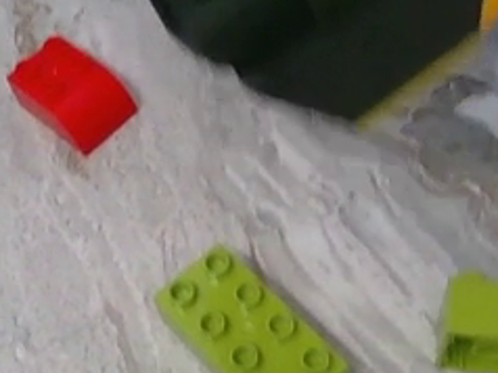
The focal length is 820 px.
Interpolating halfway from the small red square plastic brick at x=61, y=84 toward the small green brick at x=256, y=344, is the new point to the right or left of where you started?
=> Right.
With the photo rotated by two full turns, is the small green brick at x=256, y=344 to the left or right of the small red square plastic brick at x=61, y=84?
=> Right.
